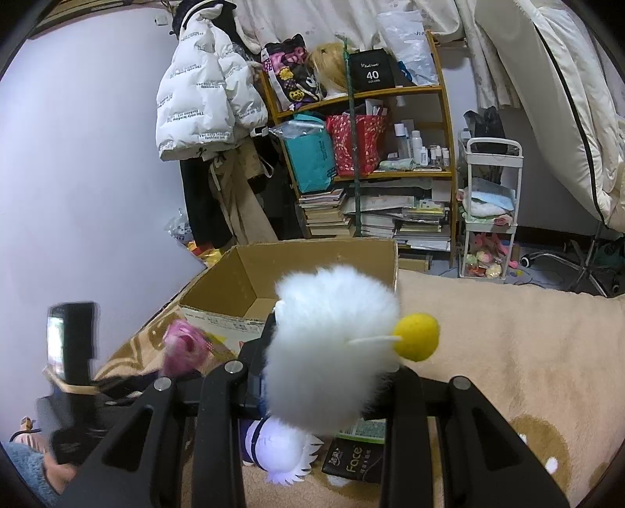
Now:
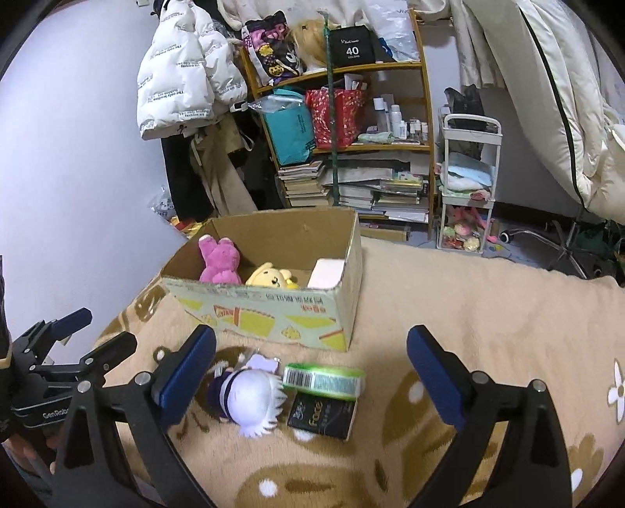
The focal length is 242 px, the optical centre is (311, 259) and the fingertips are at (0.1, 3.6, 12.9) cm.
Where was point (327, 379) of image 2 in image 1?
[371, 425]
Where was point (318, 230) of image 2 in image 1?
[354, 261]
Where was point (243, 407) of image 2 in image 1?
[274, 453]
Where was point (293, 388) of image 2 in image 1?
[331, 434]
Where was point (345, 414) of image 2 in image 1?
[383, 458]
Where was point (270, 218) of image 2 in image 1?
[301, 247]
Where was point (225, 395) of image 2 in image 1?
[252, 441]
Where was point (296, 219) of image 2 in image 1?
[330, 250]
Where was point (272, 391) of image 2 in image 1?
[307, 437]
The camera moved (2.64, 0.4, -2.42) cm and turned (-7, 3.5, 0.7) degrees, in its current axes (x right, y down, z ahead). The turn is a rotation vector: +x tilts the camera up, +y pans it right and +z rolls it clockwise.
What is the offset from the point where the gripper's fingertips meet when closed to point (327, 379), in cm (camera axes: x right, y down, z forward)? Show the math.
Same point in image 1: (371, 425)
Lens distortion: too large to triangulate
Depth by eye ≈ 20.3 cm
Right of the camera ≈ 1.5 cm
Down from the camera ≈ 11.1 cm
From the fingertips = (right, down, depth) − fingertips = (1.5, 11.1, 20.3) − (0.1, 3.6, 12.9) = (1.4, 7.5, 7.4) cm
Between the fingers? no
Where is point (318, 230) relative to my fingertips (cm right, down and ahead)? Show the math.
Same point in image 1: (354, 261)
Lens distortion: small
Without the rotation = (354, 261) rotated by (7, -3.5, -0.7) degrees = (339, 231)
Shift in x = 339 − 318 = 21 px
Pixels from centre = 339 − 311 = 28 px
Depth = (focal length × move right − pixels from centre × move ahead) ÷ shift = (242 × 2.64 − 28 × (-2.42)) ÷ 21 = (638.88 − (-67.76)) ÷ 21 = 706.64 ÷ 21 = 33.6 cm
Right of the camera = (x − centre x) × depth ÷ focal length = (318 − 311) × 33.6 ÷ 242 = 1.0 cm
Down from the camera = (y − centre y) × depth ÷ focal length = (230 − 259) × 33.6 ÷ 242 = -4.0 cm
From the fingertips = (right, down, depth) − fingertips = (1.0, -4.0, 33.6) − (0.1, 3.6, 12.9) = (0.9, -7.6, 20.7) cm
Between the fingers? no
